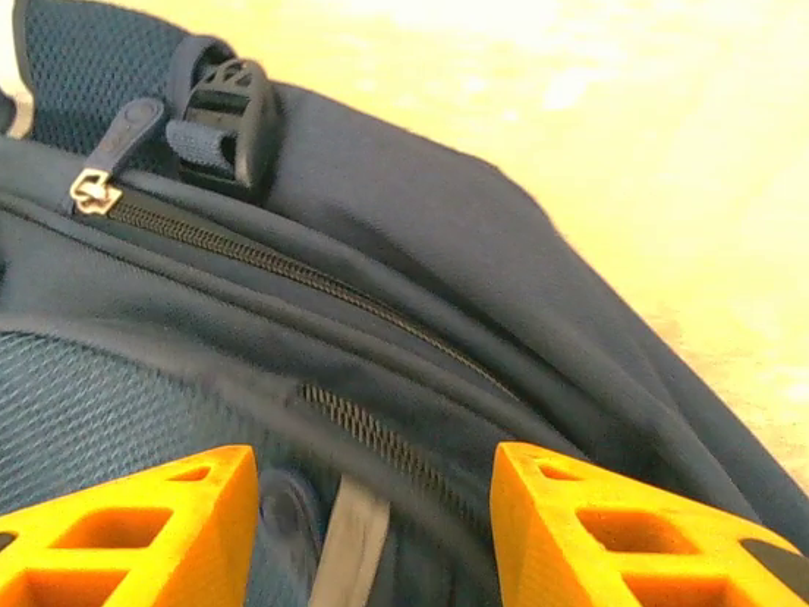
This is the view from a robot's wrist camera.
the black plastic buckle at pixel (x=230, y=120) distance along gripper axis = 8.6 cm.
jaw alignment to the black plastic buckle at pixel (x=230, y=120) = Left: 4.0 cm, up: 3.7 cm.
